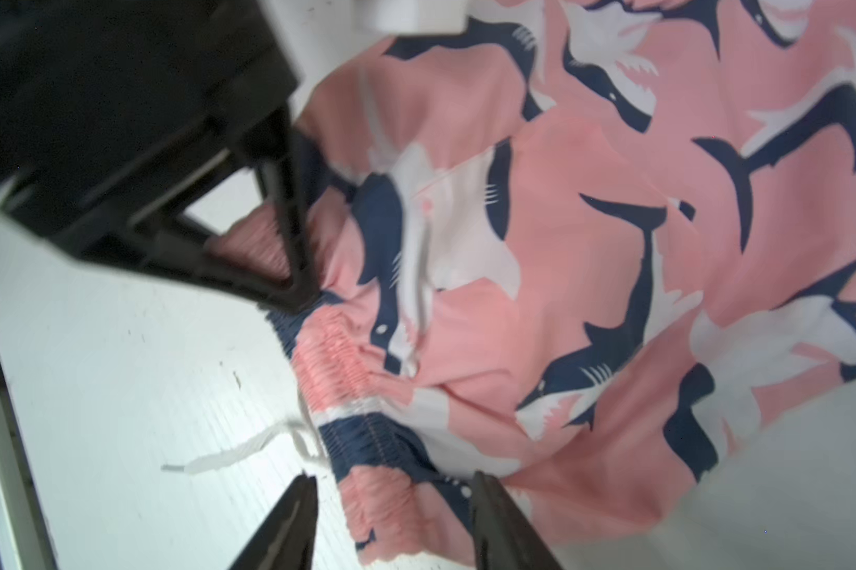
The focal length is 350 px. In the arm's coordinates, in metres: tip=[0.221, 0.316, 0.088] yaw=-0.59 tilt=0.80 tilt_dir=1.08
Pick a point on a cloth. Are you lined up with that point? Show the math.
Cloth: pixel (594, 184)
Going straight down, the gripper lands at: (396, 475)
Gap right in the image ≈ 0.089 m
Gap up in the image ≈ 0.111 m
Image right, in the arm's axes = (cos(yaw), sin(yaw)) = (cos(-0.59), sin(-0.59)) = (0.831, -0.556)
Image up, in the arm's axes = (-sin(yaw), cos(yaw)) = (0.556, 0.831)
Move = gap right × image right + gap up × image up = 0.089 × (0.831, -0.556) + 0.111 × (0.556, 0.831) = (0.136, 0.043) m
Goal = tip + move = (0.221, 0.316) + (0.136, 0.043) = (0.357, 0.359) m
Length of the move = √(0.136² + 0.043²) = 0.143 m
Lined up (within 0.02 m)? 0.143 ≥ 0.02, so no
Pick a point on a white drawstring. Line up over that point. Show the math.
White drawstring: pixel (213, 462)
Going straight down, the gripper lands at: (396, 475)
Gap right in the image ≈ -0.099 m
Gap up in the image ≈ -0.001 m
Image right, in the arm's axes = (cos(yaw), sin(yaw)) = (cos(-0.59), sin(-0.59)) = (0.831, -0.556)
Image up, in the arm's axes = (-sin(yaw), cos(yaw)) = (0.556, 0.831)
Move = gap right × image right + gap up × image up = -0.099 × (0.831, -0.556) + (-0.001) × (0.556, 0.831) = (-0.083, 0.054) m
Goal = tip + move = (0.221, 0.316) + (-0.083, 0.054) = (0.138, 0.370) m
Length of the move = √((-0.083)² + 0.054²) = 0.099 m
Lined up to begin with (within 0.02 m)? 0.099 ≥ 0.02, so no
